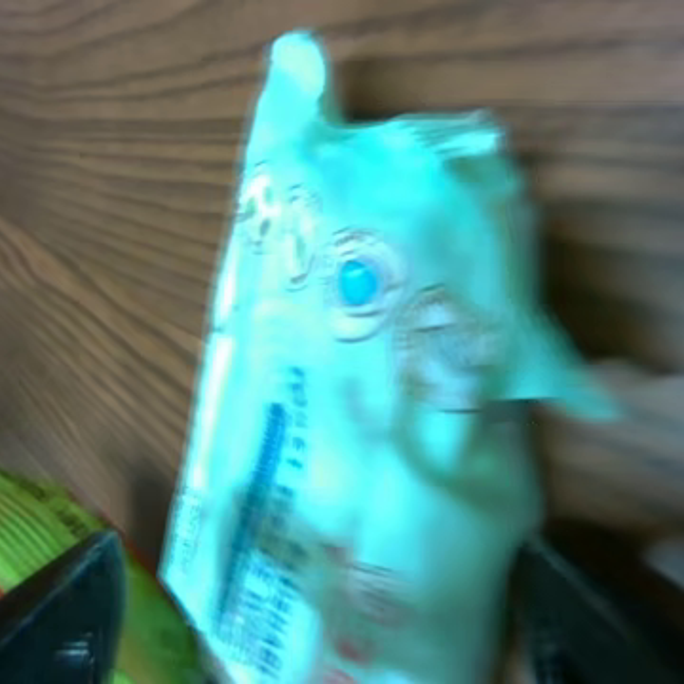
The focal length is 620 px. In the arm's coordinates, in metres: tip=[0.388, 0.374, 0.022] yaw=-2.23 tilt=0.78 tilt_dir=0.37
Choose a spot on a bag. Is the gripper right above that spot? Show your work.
Bag: pixel (358, 496)
Where the gripper would land: (316, 565)
Offset right in the image ≈ 0.010 m
Offset up in the image ≈ 0.014 m
Image right, in the arm's axes = (cos(yaw), sin(yaw)) = (cos(-2.23), sin(-2.23)) = (-0.612, -0.790)
Image up, in the arm's axes = (-sin(yaw), cos(yaw)) = (0.790, -0.612)
Move = offset right × image right + offset up × image up = 0.010 × (-0.612, -0.790) + 0.014 × (0.790, -0.612) = (0.005, -0.016) m
New position = tip + move = (0.388, 0.374) + (0.005, -0.016) = (0.393, 0.358) m
Distance to move = √(0.005² + (-0.016)²) = 0.017 m
Lined up (within 0.02 m)? 0.017 < 0.02, so yes
